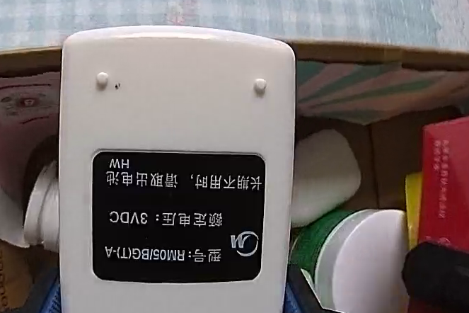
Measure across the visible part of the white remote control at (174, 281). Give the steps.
Actual span ≈ 5.2 cm
Opposite edges: (61, 278), (284, 285)
Span in the image = √((284 - 61)² + (285 - 278)²) = 223 px
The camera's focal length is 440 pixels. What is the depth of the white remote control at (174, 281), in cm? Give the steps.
Depth = focal length · actual span / span in the image = 440 · 5.2 / 223 = 10.3 cm
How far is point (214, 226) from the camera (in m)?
0.096
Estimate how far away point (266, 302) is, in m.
0.098
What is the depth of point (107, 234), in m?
0.095
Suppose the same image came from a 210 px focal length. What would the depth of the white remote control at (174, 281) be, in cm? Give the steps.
Depth = focal length · actual span / span in the image = 210 · 5.2 / 223 = 4.9 cm
